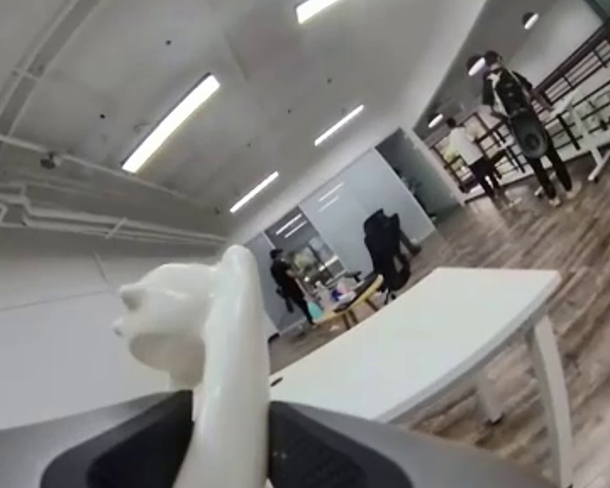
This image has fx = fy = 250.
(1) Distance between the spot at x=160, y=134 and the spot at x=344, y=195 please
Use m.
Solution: 4.723 m.
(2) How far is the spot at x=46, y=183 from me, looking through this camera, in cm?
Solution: 178.5 cm.
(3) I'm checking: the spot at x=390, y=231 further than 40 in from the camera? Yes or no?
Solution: Yes.
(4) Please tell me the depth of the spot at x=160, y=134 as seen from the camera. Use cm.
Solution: 207.2 cm.
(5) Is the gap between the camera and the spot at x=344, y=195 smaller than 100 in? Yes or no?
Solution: No.
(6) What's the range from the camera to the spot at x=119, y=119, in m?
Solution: 2.381 m.
